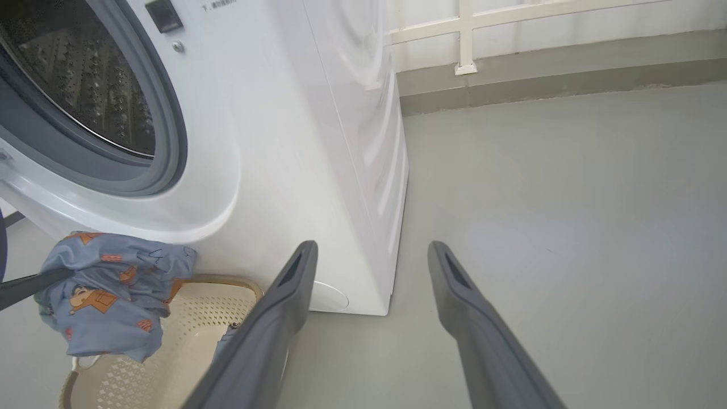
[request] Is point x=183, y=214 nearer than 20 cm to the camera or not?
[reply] No.
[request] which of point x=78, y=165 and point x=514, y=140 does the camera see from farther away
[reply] Point x=514, y=140.
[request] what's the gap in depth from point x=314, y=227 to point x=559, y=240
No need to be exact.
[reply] 18 cm.
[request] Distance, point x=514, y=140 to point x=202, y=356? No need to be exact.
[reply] 86 cm.
